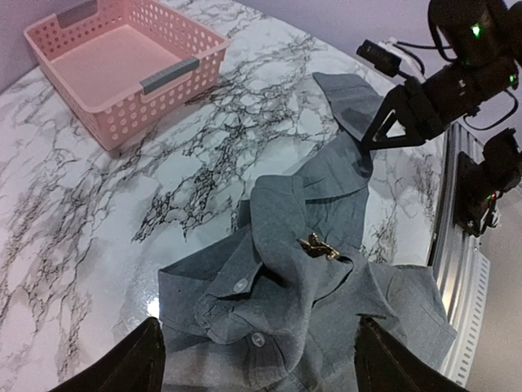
axial distance tip to the cloth at pixel column 259, row 316 (centimetres) = 6.1
